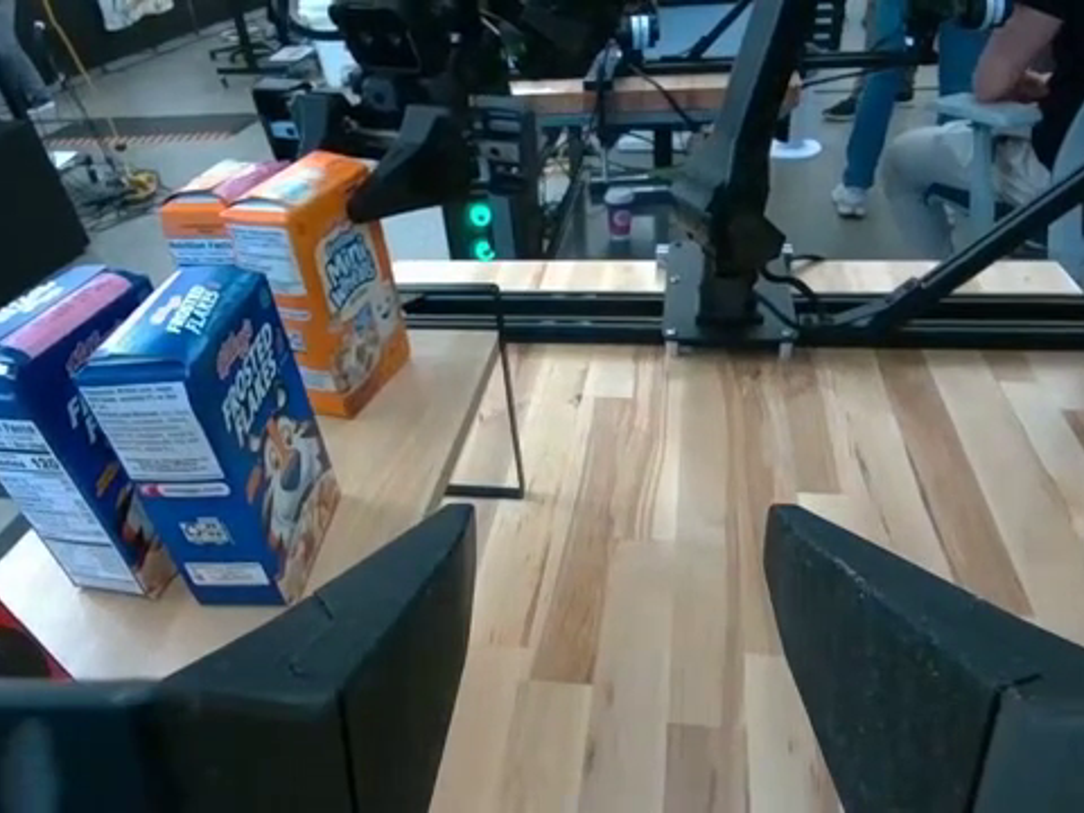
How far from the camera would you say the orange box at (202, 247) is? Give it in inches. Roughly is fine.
Roughly 15 inches.

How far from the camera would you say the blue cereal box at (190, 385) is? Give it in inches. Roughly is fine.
Roughly 10 inches.

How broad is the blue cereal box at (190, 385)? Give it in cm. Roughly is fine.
Just about 8 centimetres.

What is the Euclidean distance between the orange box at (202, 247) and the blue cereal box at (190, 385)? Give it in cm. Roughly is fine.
Around 16 centimetres, point to point.

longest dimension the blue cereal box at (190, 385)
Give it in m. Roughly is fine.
Estimated 0.13 metres.

